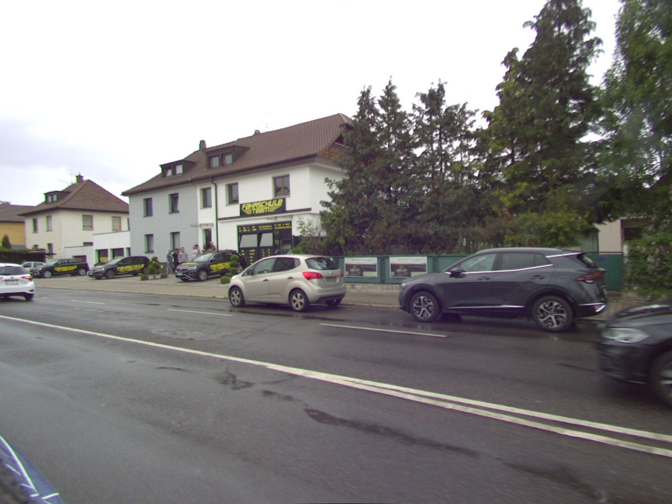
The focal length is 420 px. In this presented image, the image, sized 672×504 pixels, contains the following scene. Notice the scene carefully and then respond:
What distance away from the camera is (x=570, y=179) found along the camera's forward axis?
47.2ft

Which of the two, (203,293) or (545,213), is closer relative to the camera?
(545,213)

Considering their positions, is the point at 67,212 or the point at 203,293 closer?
the point at 203,293

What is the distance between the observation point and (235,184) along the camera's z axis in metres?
28.1

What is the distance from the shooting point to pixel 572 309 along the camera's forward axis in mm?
7738

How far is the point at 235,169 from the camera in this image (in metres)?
27.4

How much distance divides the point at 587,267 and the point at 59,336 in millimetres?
10307

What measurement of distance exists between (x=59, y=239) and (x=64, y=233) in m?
0.76

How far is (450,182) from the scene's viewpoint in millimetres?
14120

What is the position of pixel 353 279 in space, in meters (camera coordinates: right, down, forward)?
(0.65, 1.00, 15.57)

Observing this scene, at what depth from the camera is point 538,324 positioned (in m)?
8.18

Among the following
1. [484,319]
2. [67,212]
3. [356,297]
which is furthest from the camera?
[67,212]

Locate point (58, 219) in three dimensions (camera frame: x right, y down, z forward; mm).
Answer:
(-28136, -3236, 43510)

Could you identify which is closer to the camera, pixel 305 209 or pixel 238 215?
pixel 305 209

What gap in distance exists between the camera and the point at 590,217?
42.4ft

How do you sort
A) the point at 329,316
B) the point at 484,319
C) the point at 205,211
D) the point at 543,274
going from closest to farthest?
the point at 543,274
the point at 484,319
the point at 329,316
the point at 205,211

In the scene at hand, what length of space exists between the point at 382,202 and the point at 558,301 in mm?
8417

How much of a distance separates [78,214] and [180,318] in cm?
4126

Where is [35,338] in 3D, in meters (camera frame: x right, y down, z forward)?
(-5.78, 1.62, 8.26)

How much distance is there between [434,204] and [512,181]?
2717mm

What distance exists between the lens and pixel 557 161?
12.8 metres

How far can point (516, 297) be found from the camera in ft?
27.4

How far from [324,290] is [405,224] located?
4.94 metres
